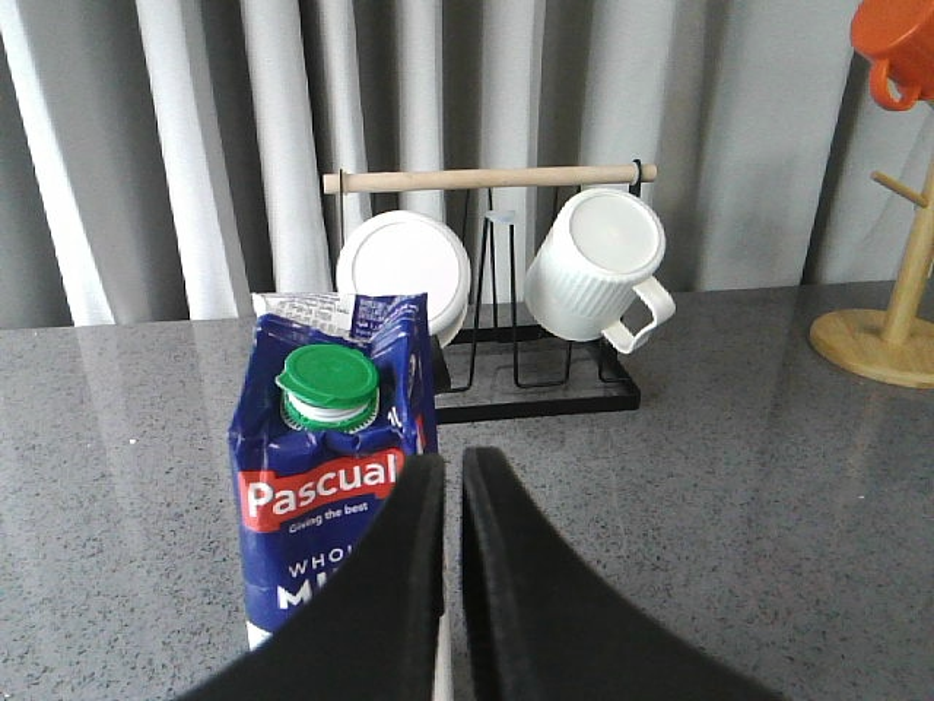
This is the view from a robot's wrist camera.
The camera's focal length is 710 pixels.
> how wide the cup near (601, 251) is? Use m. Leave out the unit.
0.099
